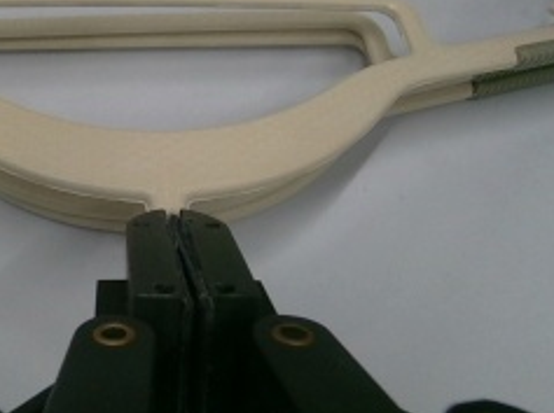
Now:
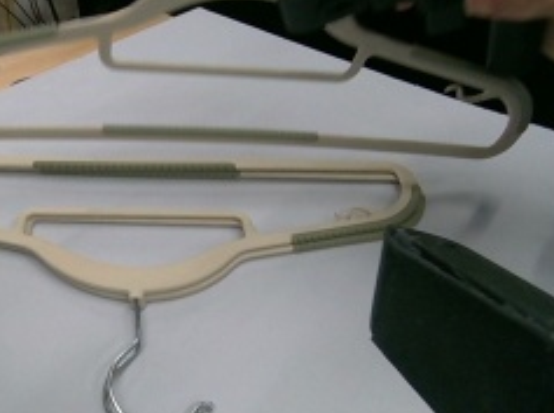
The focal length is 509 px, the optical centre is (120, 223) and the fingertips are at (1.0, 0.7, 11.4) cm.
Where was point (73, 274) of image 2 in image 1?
[10, 158]
